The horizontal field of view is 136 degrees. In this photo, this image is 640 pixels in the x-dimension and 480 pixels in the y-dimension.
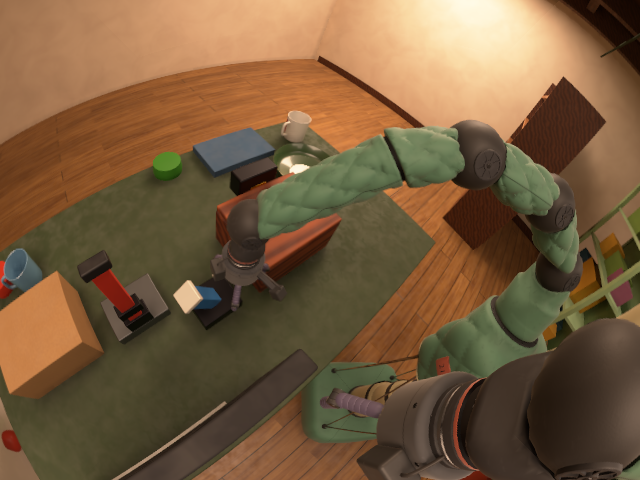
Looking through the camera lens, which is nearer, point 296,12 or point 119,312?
point 119,312

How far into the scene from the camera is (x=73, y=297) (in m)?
0.465

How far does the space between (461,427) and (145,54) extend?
375.8 centimetres

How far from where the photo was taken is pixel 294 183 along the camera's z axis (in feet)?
1.155

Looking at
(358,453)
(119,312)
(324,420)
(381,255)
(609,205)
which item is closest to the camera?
(119,312)

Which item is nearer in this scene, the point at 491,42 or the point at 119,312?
the point at 119,312

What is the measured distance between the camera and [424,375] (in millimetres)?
603

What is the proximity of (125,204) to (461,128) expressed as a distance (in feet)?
3.032

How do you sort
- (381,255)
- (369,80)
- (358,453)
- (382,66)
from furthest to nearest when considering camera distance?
(369,80) > (382,66) > (358,453) > (381,255)

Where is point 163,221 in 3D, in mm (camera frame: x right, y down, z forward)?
(-485, -57, 739)

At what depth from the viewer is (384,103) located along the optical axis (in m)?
3.854

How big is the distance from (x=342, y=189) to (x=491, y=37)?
3830 millimetres

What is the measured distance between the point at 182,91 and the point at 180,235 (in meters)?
2.731

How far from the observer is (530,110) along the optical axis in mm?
2414

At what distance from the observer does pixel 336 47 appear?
3844 mm

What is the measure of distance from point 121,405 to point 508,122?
165.76 inches

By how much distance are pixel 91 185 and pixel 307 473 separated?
243.1 cm

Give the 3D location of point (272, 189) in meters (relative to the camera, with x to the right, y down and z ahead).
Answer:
(-0.066, -0.070, 0.366)

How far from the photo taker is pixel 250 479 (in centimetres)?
95.4

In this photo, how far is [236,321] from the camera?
65.7 centimetres

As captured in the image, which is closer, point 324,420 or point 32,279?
point 32,279

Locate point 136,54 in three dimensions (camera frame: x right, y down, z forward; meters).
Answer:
(-2.130, -2.153, 2.087)

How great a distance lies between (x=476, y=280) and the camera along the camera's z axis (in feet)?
7.426
